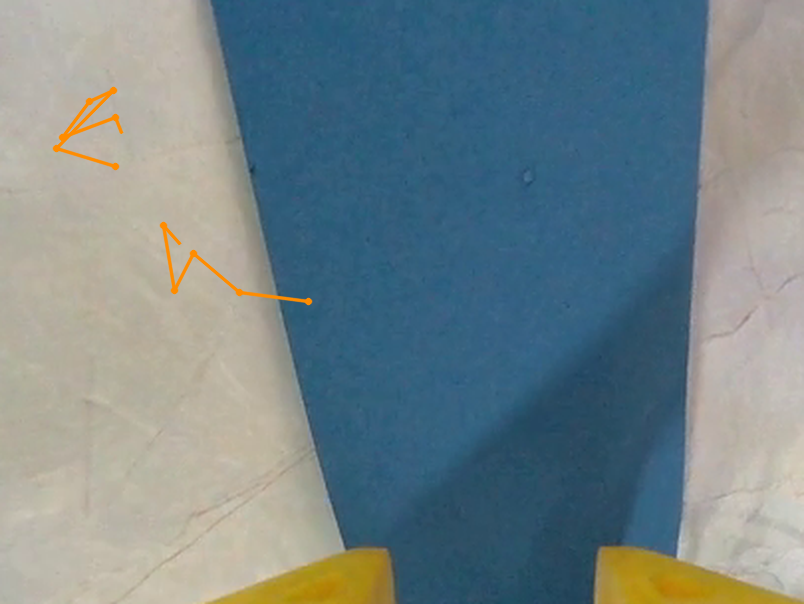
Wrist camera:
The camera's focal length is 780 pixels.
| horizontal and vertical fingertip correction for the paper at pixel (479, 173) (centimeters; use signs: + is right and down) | [0, -3] |
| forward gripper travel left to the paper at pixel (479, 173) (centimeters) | 6 |
